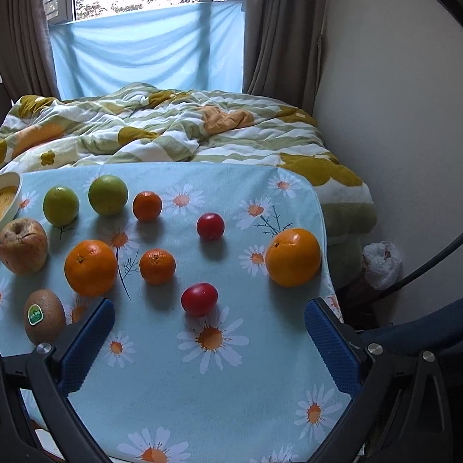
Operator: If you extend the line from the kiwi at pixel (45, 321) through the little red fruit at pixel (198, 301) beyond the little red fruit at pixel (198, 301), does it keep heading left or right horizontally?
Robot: Right
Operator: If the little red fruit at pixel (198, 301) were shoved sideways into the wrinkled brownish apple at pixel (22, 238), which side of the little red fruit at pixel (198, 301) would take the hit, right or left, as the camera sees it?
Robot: Left
